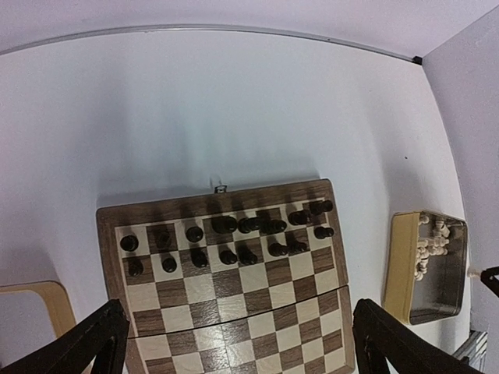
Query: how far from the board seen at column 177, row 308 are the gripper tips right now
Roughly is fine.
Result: 0.19 m
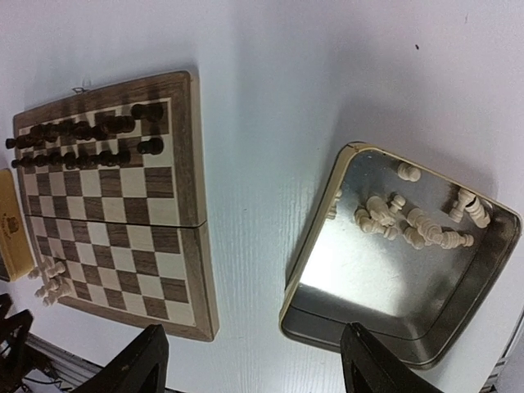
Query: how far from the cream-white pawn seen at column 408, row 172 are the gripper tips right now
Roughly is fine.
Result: 0.19 m
